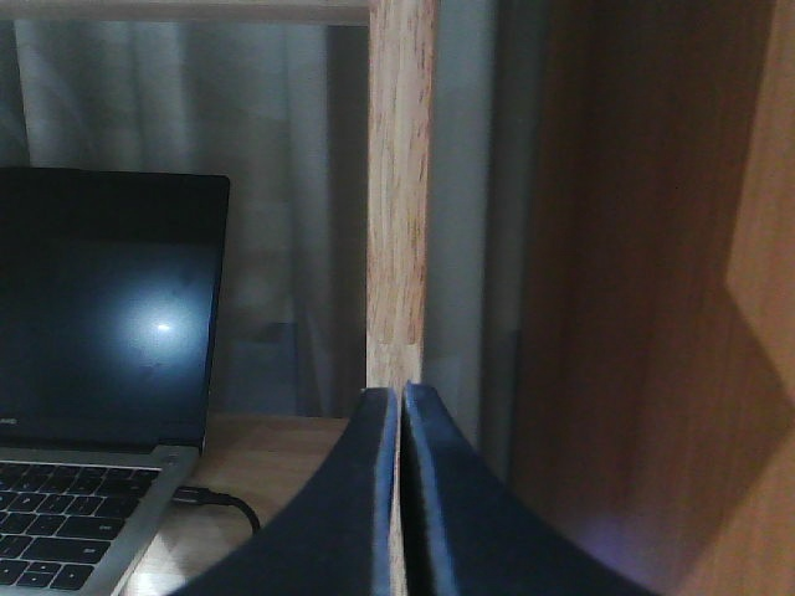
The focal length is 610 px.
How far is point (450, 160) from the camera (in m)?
0.61
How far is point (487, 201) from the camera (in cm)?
59.0
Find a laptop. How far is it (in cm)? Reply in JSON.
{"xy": [101, 323], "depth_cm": 49.0}
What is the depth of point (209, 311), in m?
0.49
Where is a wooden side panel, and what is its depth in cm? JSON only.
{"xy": [646, 275], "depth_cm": 40.0}
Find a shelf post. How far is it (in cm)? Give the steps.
Location: (398, 186)
Edges: (368, 194), (427, 196)
Size in pixels = √((427 - 368)² + (196 - 194)²) = 59 px
True size ≈ 2.0 cm
Depth = focal length · true size / size in pixels = 610 · 2.0 / 59 = 20.7 cm
